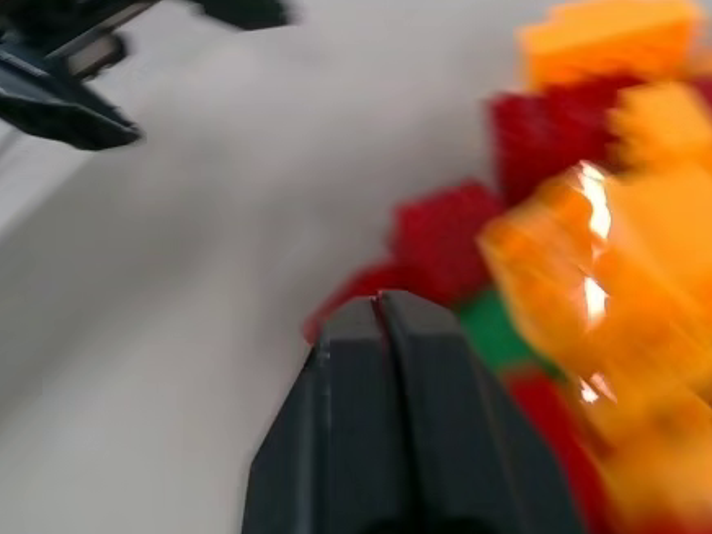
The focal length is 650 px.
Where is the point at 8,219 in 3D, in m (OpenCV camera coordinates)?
(-0.168, -0.023, 0.308)

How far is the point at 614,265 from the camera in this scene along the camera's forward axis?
13.1 centimetres

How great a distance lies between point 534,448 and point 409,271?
0.414ft

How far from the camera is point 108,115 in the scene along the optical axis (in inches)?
6.89

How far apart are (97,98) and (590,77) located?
0.16m

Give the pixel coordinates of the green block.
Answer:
(497, 333)

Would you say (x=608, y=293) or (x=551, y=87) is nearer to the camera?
(x=608, y=293)

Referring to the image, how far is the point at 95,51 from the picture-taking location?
0.23 meters

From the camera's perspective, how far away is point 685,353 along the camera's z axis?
13.4cm

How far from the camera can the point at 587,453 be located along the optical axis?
133 mm

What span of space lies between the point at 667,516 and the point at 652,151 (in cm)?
9.9

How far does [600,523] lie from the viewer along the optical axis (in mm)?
129

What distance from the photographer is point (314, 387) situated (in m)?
0.07

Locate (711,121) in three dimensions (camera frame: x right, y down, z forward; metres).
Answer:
(0.098, -0.040, 0.178)

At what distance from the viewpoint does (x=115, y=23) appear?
0.23 meters

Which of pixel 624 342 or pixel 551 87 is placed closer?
pixel 624 342

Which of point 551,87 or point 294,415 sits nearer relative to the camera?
point 294,415

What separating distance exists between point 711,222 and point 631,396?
1.63 inches
